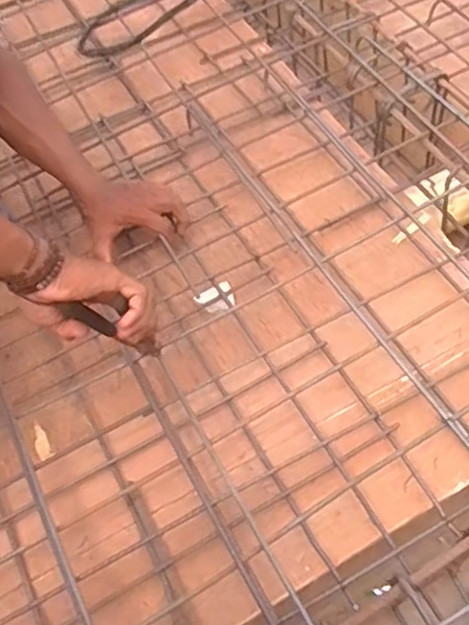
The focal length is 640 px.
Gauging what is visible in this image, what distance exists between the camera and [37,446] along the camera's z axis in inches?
33.91

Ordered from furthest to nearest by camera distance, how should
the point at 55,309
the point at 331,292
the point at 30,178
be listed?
the point at 30,178 > the point at 331,292 > the point at 55,309

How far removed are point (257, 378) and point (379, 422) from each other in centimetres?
17.0

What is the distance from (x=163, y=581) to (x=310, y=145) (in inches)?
28.69

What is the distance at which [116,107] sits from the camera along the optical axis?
1223 millimetres

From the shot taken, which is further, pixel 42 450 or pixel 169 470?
pixel 42 450

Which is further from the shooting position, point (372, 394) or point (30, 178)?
point (30, 178)

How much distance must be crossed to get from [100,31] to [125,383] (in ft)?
2.569

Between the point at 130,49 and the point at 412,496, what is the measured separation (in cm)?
97.6

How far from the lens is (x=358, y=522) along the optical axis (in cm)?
72.8

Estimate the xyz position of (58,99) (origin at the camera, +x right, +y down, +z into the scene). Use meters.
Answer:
(-0.328, -0.399, 1.265)

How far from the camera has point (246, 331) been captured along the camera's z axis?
3.004 ft

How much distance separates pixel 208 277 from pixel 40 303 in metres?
0.365

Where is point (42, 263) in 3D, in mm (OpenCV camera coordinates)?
(-168, -42, 585)

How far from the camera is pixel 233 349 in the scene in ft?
2.954

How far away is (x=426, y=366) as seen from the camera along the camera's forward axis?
82.6 centimetres

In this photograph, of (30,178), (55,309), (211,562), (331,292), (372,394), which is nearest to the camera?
(55,309)

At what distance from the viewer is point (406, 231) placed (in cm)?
97.6

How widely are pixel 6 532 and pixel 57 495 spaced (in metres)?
0.075

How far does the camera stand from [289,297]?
0.930 metres

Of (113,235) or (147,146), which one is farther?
(147,146)

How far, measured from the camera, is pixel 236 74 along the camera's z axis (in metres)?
1.210

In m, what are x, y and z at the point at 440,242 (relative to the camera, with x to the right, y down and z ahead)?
(0.294, -0.099, 0.905)
